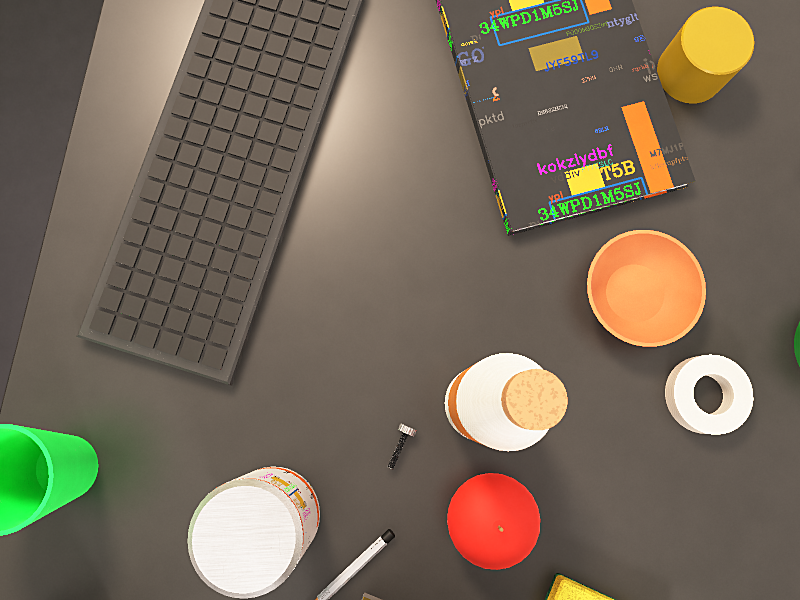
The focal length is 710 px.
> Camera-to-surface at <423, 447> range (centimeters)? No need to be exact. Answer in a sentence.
The surface at <423, 447> appears at a camera distance of 57 centimeters.
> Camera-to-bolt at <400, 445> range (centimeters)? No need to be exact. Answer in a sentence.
The bolt at <400, 445> appears at a camera distance of 56 centimeters.
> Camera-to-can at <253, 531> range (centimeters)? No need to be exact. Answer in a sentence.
The can at <253, 531> appears at a camera distance of 45 centimeters.
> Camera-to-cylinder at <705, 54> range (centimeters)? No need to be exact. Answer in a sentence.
The cylinder at <705, 54> appears at a camera distance of 56 centimeters.
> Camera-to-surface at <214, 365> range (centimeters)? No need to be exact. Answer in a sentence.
The surface at <214, 365> appears at a camera distance of 56 centimeters.
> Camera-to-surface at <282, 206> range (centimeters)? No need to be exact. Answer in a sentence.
The surface at <282, 206> appears at a camera distance of 59 centimeters.
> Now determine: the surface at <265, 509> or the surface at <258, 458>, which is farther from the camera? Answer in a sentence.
Comparing how far the surface at <265, 509> and the surface at <258, 458> are from the camera, the farther is the surface at <258, 458>.
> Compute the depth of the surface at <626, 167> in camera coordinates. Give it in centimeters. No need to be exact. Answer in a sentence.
The photo places the surface at <626, 167> at a depth of 59 centimeters.
